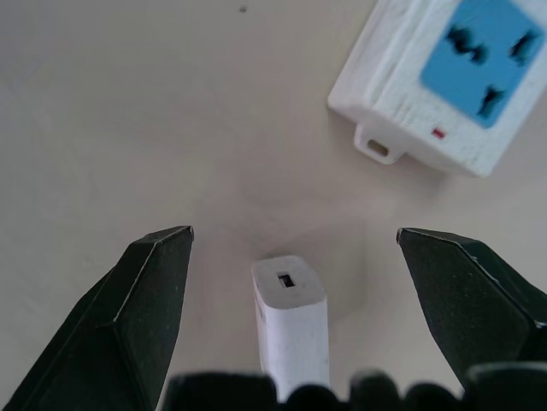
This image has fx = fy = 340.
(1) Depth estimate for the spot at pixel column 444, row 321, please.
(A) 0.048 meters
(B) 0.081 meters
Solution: B
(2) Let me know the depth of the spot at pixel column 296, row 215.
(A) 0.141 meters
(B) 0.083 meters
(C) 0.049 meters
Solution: A
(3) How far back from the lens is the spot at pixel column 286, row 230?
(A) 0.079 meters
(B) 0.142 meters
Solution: B
